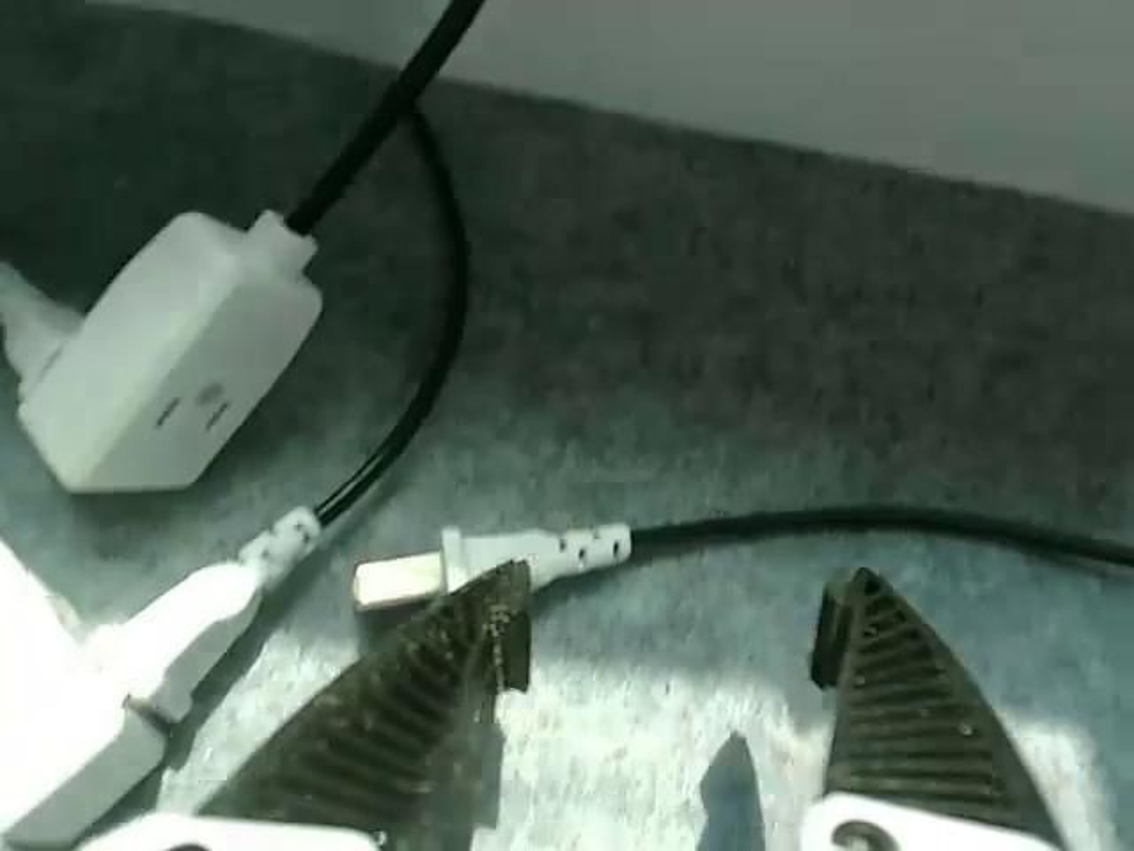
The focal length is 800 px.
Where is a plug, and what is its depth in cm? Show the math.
Pixel: (132, 406)
Edge pixels: (56, 475), (298, 236)
Apparent size = √((298 − 56)² + (475 − 236)²) = 340 px
Actual size ≈ 5.7 cm
Distance from the camera = focal length × actual size ÷ apparent size = 800 × 5.7 ÷ 340 = 13.4 cm
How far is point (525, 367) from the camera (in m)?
0.19
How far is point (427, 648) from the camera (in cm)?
10.4
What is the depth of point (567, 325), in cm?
19.2
